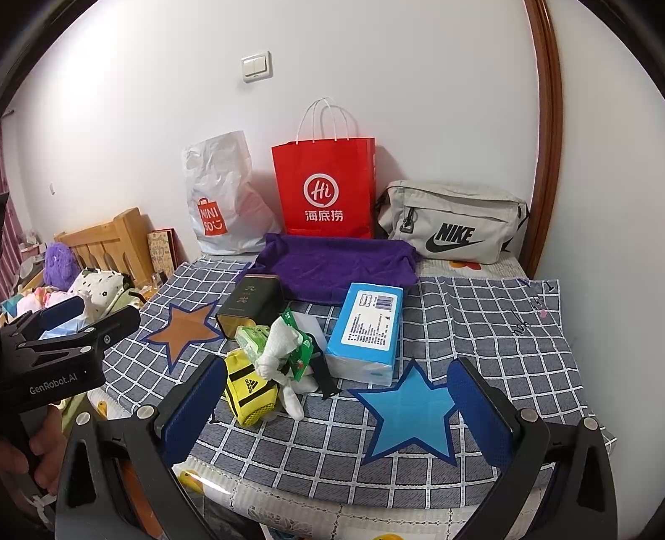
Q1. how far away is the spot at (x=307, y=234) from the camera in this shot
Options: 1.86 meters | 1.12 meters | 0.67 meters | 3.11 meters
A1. 0.67 meters

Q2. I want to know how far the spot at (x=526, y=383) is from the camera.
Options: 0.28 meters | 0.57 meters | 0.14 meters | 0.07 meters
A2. 0.28 meters

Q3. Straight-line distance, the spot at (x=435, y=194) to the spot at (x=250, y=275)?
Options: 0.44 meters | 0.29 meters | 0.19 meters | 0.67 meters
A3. 0.44 meters

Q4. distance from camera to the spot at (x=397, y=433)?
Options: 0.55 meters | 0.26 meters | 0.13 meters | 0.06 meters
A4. 0.26 meters

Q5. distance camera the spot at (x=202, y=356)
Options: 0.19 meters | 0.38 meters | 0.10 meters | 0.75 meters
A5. 0.38 meters

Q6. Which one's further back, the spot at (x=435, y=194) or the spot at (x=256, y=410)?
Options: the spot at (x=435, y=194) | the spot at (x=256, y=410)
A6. the spot at (x=435, y=194)

